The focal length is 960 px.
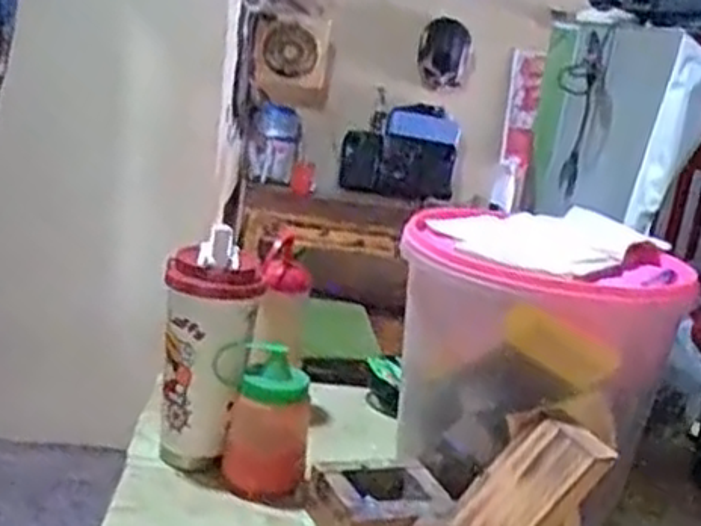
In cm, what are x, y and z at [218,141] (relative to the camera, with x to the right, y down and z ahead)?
(-39.3, -36.2, 285.0)

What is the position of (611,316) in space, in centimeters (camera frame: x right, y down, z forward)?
(21.0, 4.3, 76.8)

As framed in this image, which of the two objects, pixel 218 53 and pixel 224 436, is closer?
pixel 224 436

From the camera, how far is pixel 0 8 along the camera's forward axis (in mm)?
2668

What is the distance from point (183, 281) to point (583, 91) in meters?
0.84

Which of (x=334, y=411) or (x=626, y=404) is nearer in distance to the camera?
(x=626, y=404)

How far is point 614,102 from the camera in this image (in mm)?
1423

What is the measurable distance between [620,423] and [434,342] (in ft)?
0.56

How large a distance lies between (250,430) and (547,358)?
25.9cm

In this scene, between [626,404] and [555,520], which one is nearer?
[555,520]

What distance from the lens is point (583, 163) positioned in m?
1.50

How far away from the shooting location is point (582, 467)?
0.70m

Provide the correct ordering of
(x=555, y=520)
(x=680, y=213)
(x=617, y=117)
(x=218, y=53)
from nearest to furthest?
(x=555, y=520) → (x=680, y=213) → (x=617, y=117) → (x=218, y=53)

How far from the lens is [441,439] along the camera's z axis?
817mm

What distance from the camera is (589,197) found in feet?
4.86

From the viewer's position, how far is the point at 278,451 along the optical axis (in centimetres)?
82.1

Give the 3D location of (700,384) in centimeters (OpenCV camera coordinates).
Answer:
(36.3, 12.6, 98.8)

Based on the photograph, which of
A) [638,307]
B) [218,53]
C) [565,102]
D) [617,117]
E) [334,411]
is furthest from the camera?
[218,53]

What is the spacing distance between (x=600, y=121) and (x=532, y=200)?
24.6 cm

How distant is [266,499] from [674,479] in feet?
1.34

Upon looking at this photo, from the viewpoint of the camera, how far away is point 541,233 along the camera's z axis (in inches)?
34.85

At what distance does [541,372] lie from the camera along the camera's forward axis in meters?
0.78

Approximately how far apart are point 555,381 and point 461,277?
0.377 ft
